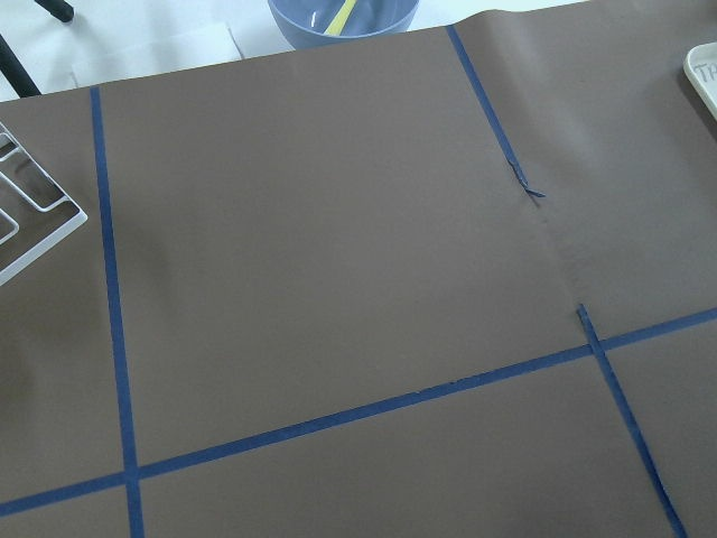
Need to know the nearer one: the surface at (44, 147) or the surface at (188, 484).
It's the surface at (188, 484).

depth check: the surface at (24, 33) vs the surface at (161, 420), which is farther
The surface at (24, 33) sits farther back.

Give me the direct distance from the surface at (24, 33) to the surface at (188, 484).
Approximately 654 millimetres.

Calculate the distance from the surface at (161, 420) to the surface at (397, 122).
Straight line: 364 millimetres.

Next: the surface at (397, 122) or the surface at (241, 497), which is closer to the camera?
The surface at (241, 497), by the look of it.

